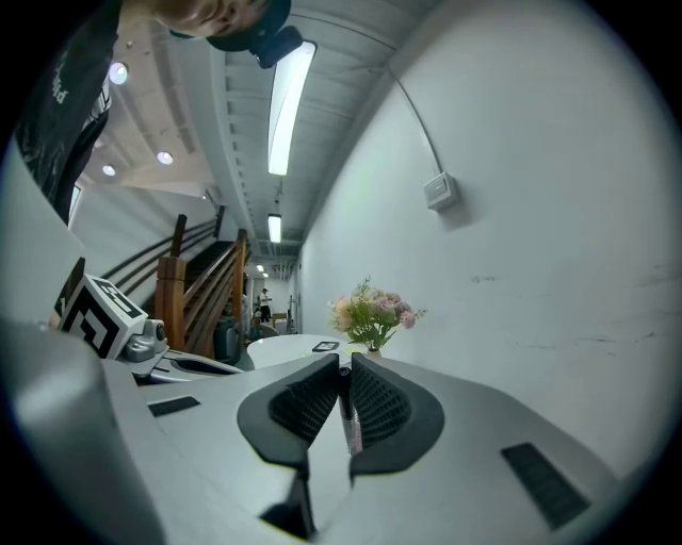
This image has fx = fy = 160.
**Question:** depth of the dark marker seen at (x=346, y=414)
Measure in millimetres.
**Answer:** 103

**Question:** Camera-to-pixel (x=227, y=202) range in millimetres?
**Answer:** 2229

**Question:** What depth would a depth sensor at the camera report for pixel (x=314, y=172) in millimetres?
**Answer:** 2011

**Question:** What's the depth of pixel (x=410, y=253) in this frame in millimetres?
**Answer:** 578

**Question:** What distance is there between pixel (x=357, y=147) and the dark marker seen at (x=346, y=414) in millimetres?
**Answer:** 1482

